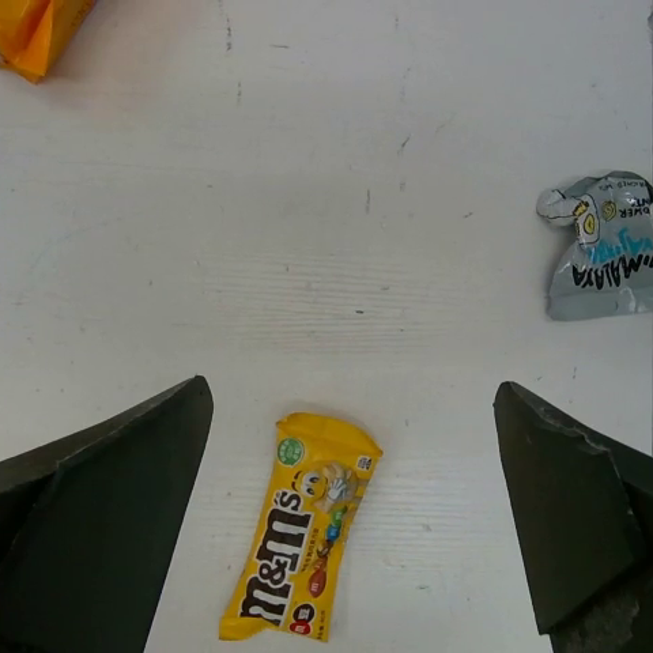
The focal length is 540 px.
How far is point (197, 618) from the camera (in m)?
0.316
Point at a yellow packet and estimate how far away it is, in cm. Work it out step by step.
Location: (327, 459)
Endpoints: (274, 628), (335, 419)
Apparent size = √((335 - 274)² + (628 - 419)²) = 218 px
True size ≈ 12.4 cm
Depth = focal length × true size / apparent size = 540 × 12.4 / 218 = 30.7 cm
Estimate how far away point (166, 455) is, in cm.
11.9
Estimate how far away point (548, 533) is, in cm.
10.6
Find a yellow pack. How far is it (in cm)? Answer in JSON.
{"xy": [18, 34], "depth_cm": 26.9}
